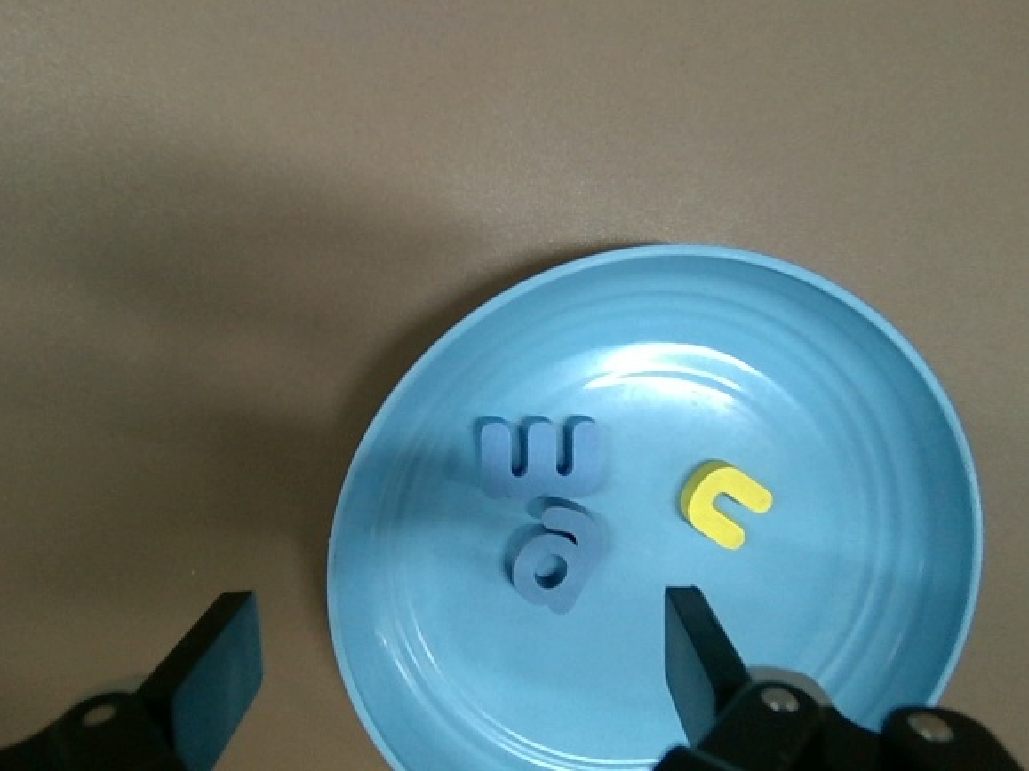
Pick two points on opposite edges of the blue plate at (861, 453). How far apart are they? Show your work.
Actual size ≈ 18.9 cm
Edge pixels: (328, 564), (970, 450)
Apparent size = √((970 - 328)² + (564 - 450)²) = 652 px
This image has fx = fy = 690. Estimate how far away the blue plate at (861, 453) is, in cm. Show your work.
Depth = focal length · actual size / apparent size = 690 · 18.9 / 652 = 20.0 cm
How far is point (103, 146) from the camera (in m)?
0.19
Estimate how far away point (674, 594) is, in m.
0.14
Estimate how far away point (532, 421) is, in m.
0.21
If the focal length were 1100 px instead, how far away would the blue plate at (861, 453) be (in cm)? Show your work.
Depth = focal length · actual size / apparent size = 1100 · 18.9 / 652 = 31.9 cm
